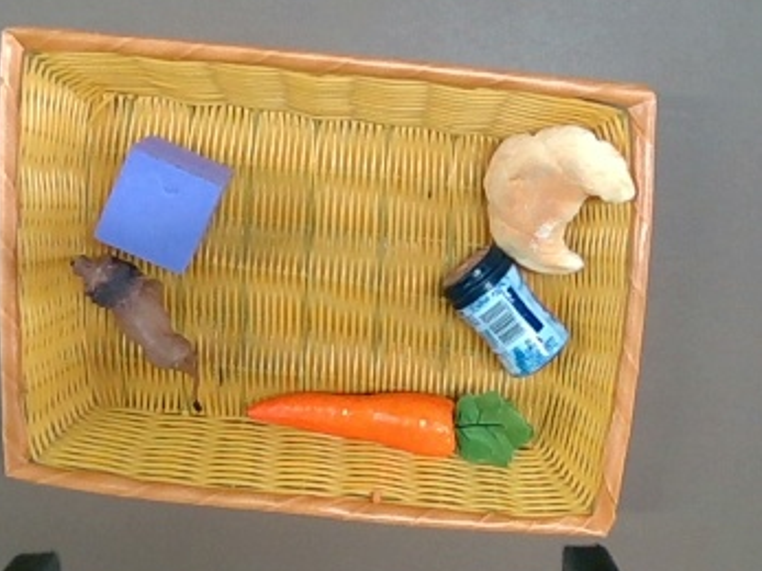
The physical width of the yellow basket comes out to 39.2 cm.
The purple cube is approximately 6.1 cm in width.
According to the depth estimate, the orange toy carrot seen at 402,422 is 56.5 cm from the camera.
